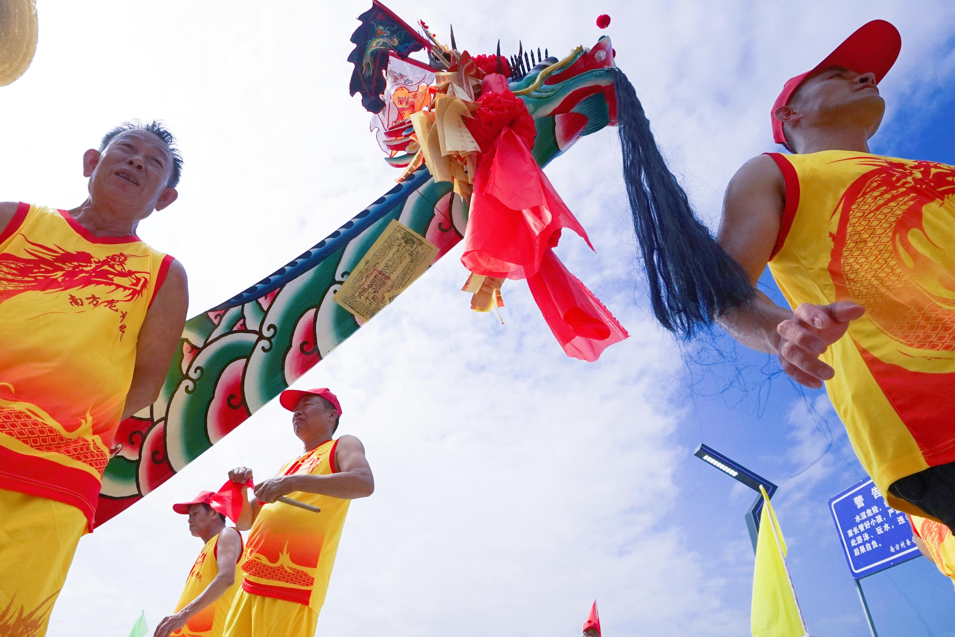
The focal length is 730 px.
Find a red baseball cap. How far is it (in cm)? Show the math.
Pixel: (849, 56)
Edge pixels: (769, 118), (896, 29)
Apparent size = √((896 − 769)² + (118 − 29)²) = 155 px
Real size ≈ 29.7 cm
Distance = focal length × real size ÷ apparent size = 730 × 29.7 ÷ 155 = 139.9 cm
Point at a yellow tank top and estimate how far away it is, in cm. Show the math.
Pixel: (296, 539)
Edge pixels: (277, 598), (328, 440)
Apparent size = √((328 − 277)² + (598 − 440)²) = 166 px
Real size ≈ 50.8 cm
Distance = focal length × real size ÷ apparent size = 730 × 50.8 ÷ 166 = 223.4 cm
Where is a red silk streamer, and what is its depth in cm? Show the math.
Pixel: (530, 228)
Edge pixels: (480, 102), (589, 361)
Apparent size = √((589 − 480)² + (361 − 102)²) = 281 px
Real size ≈ 82.0 cm
Distance = focal length × real size ÷ apparent size = 730 × 82.0 ÷ 281 = 213.0 cm
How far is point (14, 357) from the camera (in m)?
1.156
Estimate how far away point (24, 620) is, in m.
1.048
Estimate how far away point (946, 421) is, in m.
0.998
